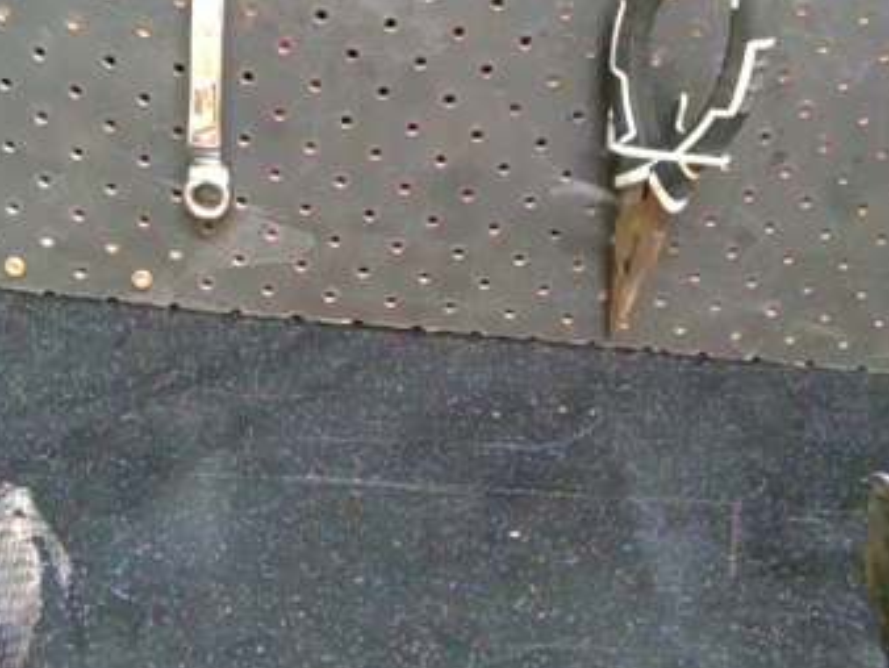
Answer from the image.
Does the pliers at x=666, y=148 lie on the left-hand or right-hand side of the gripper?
Looks like right.
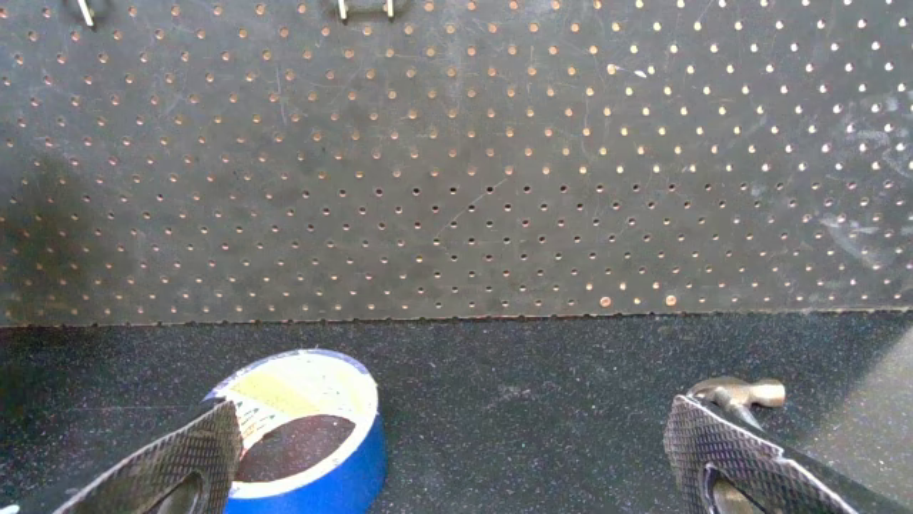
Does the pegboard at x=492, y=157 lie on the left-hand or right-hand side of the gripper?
Looks like right.
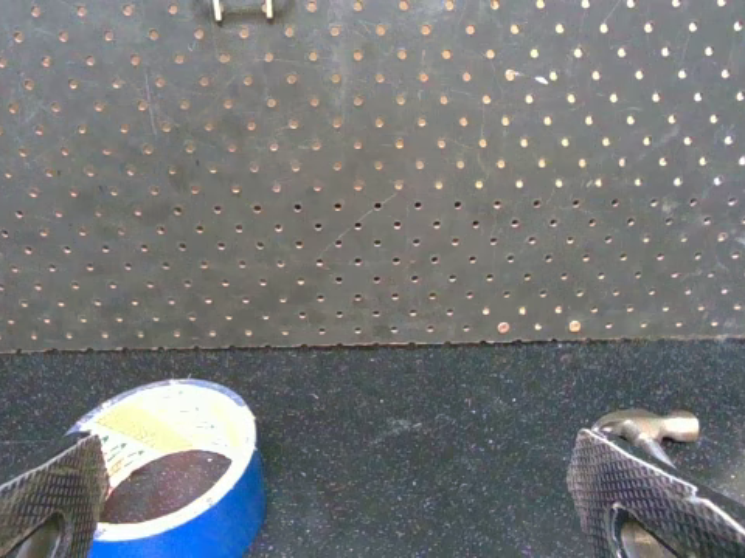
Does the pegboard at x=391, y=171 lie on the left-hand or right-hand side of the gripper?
Looks like right.
